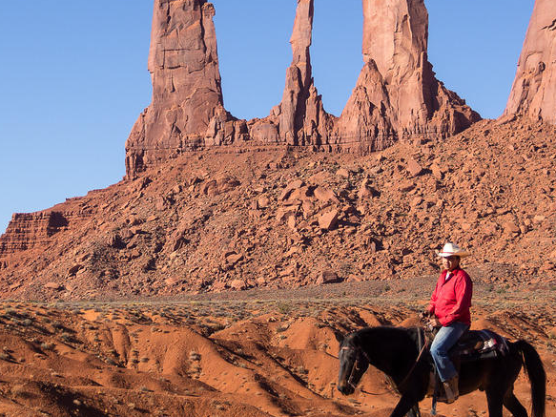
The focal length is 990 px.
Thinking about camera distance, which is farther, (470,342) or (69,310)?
(69,310)

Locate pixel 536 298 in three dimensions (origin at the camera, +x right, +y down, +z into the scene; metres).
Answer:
(16.59, 5.73, 65.67)

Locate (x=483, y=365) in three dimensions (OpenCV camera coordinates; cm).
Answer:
(293, 224, 1457)

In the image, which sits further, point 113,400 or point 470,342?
point 113,400

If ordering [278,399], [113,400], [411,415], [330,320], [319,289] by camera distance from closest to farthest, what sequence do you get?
[411,415] < [113,400] < [278,399] < [330,320] < [319,289]

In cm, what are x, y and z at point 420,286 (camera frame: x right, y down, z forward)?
(1054, 580, 7535)

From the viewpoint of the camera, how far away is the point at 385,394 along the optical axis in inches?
1284

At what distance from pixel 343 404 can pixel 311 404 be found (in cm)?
246

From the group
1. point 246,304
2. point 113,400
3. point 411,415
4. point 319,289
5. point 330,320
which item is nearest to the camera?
point 411,415

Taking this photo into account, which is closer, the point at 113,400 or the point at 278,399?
the point at 113,400

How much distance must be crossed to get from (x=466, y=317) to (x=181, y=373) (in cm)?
2051

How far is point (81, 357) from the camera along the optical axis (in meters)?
31.3

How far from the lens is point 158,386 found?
90.4 ft

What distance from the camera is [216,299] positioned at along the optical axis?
7773 cm

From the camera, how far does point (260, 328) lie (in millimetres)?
42333

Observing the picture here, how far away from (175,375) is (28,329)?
5795 mm

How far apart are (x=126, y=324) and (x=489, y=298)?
35.3 meters

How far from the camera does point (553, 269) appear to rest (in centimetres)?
7348

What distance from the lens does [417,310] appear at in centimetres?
5470

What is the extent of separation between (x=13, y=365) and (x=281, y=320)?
21331 mm

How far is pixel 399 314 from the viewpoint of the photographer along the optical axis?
168 ft

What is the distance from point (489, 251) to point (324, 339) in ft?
142

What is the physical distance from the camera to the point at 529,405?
30.3 meters
